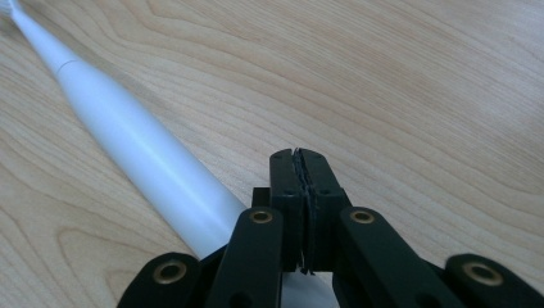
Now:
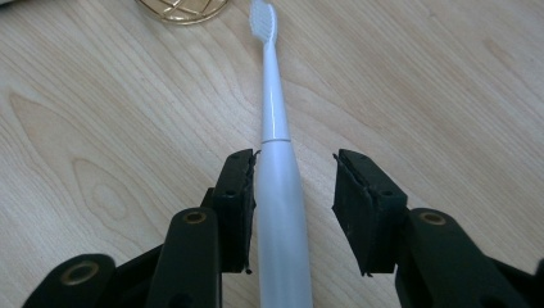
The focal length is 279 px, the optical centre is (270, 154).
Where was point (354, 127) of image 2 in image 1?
[234, 43]
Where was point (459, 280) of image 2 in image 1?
on the gripper
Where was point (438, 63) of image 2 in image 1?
out of view
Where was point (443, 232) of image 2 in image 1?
on the gripper
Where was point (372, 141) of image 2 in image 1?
[254, 51]
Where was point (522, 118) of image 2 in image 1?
[390, 14]
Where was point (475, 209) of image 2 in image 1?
[370, 91]
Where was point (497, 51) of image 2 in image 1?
out of view
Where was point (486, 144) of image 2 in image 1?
[364, 37]
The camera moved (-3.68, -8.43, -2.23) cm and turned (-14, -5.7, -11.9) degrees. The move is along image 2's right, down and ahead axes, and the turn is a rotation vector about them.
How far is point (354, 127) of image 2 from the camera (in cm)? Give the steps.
Match in image 1: (234, 43)
Lens distortion: small
Without the rotation = (234, 43) rotated by (14, 5.7, 11.9) degrees = (293, -48)
Shift in y = -48 - 127 = -175 px
Pixels from centre = -48 - 154 = -202 px
Depth = (focal length × move down - pixels from centre × move ahead) / shift = (279 × (-8.43) - (-202) × (-2.23)) / (-175) = (-2351.97 - 450.46) / (-175) = -2802.43 / (-175) = 16.0 cm
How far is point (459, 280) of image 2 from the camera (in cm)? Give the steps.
Match in image 1: it moves with the camera, so can't triangulate
Estimated depth ≈ 5.1 cm
